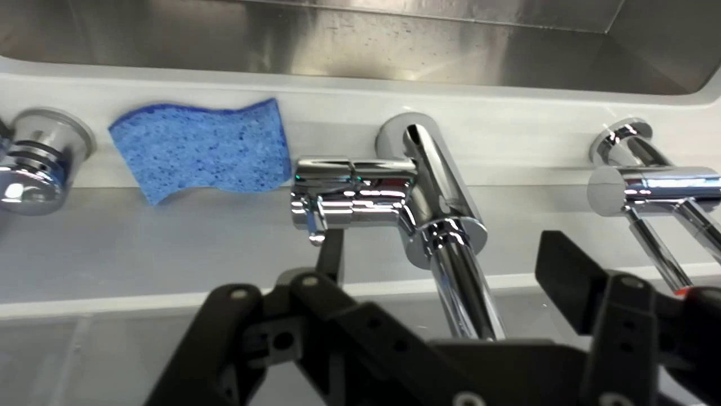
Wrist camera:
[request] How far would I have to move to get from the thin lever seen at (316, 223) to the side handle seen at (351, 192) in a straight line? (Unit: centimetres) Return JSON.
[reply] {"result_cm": 3.0}
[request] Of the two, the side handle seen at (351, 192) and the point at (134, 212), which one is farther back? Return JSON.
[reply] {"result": "point at (134, 212)"}
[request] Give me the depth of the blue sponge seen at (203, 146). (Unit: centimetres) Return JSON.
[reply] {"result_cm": 28.7}
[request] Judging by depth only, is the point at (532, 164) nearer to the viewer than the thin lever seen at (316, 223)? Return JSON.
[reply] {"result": false}
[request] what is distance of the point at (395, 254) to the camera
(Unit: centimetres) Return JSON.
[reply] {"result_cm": 31.2}
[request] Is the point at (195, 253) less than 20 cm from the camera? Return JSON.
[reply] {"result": false}
